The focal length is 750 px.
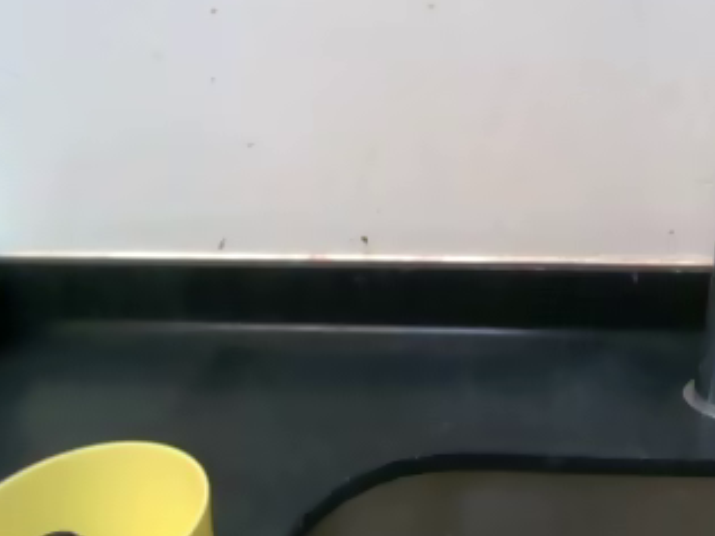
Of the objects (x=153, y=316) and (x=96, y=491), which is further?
(x=153, y=316)

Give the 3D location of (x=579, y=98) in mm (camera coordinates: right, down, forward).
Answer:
(138, -104, 453)

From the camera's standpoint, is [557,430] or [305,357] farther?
[305,357]

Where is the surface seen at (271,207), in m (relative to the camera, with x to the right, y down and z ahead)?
(-0.056, -0.040, 0.520)

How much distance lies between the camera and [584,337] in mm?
467

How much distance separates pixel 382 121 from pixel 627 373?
219mm

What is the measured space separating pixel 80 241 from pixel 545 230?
0.33 metres

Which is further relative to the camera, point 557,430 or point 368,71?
point 368,71

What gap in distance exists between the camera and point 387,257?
512mm

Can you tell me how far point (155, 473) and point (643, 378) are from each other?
0.909ft

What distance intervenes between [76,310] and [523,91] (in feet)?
1.12

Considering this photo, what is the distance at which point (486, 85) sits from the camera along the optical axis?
1.516 feet

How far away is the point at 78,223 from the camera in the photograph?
0.55 metres

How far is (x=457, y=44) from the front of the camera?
45.7 centimetres

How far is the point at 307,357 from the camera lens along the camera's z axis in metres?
0.47

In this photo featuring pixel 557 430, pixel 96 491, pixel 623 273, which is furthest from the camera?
pixel 623 273

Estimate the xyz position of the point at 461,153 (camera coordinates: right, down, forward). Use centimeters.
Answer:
(6.8, -7.3, 48.0)

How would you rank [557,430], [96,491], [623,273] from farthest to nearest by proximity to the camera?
[623,273]
[557,430]
[96,491]

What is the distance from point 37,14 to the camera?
505mm

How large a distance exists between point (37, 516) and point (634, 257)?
37.5 cm

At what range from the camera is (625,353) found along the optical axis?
44.4 centimetres

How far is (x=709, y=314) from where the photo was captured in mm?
376

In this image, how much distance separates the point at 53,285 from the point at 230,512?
26.9 centimetres
